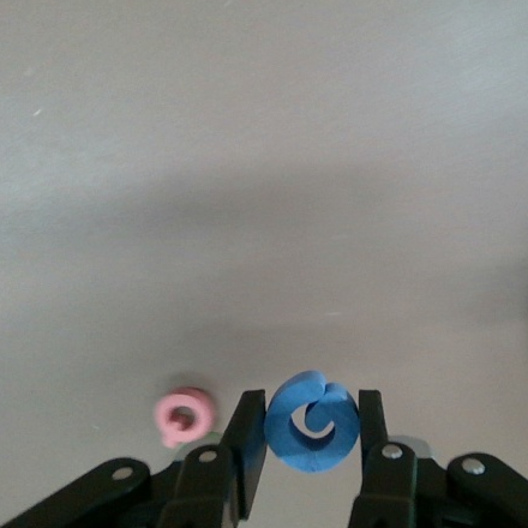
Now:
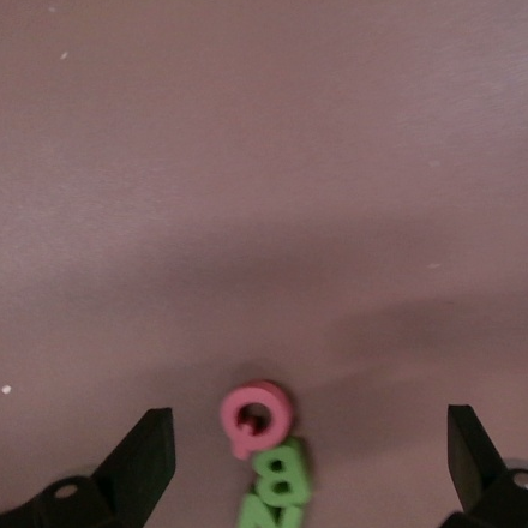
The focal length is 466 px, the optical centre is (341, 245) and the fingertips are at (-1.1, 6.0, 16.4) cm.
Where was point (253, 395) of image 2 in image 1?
[180, 400]
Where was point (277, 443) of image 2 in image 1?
[201, 437]
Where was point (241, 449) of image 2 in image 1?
[171, 441]
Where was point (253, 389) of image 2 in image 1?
[180, 395]
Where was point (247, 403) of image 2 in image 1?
[176, 406]
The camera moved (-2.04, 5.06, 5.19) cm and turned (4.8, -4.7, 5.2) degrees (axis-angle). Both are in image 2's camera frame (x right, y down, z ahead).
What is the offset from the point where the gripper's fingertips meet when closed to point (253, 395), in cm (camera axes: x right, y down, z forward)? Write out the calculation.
In image 1: (180, 400)
Lens distortion: small
With the camera's turn undone = (180, 400) rotated by (-4.8, 4.7, -5.2) degrees = (234, 453)
Parallax in y = 453 - 395 = 58 px
Pixels from centre = 453 - 245 = 208 px
Depth = (focal length * move down - pixels from centre * move ahead) / parallax = (466 * 5.06 - 208 * 5.19) / 58 = (2357.96 - 1079.52) / 58 = 1278.44 / 58 = 22.0 cm
Right of the camera = (x - centre x) * depth / focal length = (253 - 341) * 22.0 / 466 = -4.2 cm
Down from the camera = (y - centre y) * depth / focal length = (395 - 245) * 22.0 / 466 = 7.1 cm
From the fingertips = (right, down, depth) - fingertips = (-4.2, 7.1, 22.0) - (-1.1, 6.0, 16.4) = (-3.1, 1.1, 5.6) cm
Would closing now pinch that exact spot? no
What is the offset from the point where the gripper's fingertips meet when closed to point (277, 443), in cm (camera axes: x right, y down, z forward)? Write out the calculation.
In image 1: (201, 437)
Lens distortion: small
With the camera's turn undone = (201, 437) rotated by (-4.8, 4.7, -5.2) degrees = (257, 491)
Parallax in y = 491 - 443 = 48 px
Pixels from centre = 491 - 245 = 246 px
Depth = (focal length * move down - pixels from centre * move ahead) / parallax = (466 * 5.06 - 246 * 5.19) / 48 = (2357.96 - 1276.74) / 48 = 1081.22 / 48 = 22.5 cm
Right of the camera = (x - centre x) * depth / focal length = (277 - 341) * 22.5 / 466 = -3.1 cm
Down from the camera = (y - centre y) * depth / focal length = (443 - 245) * 22.5 / 466 = 9.6 cm
From the fingertips = (right, down, depth) - fingertips = (-3.1, 9.6, 22.5) - (-1.1, 6.0, 16.4) = (-2.0, 3.6, 6.1) cm
Would closing now pinch that exact spot? no
